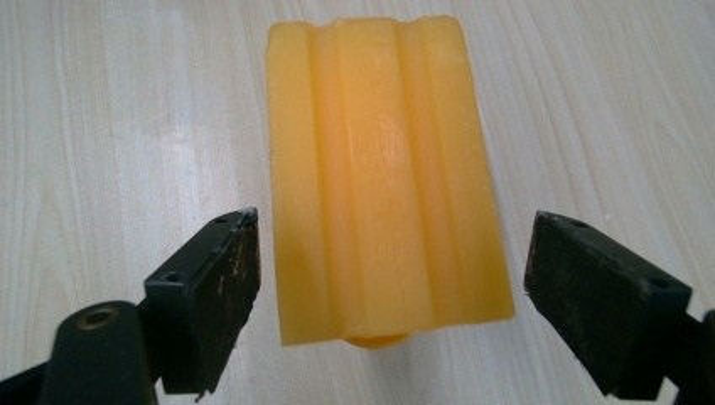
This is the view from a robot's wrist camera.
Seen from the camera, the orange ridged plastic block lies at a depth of 11.3 cm.
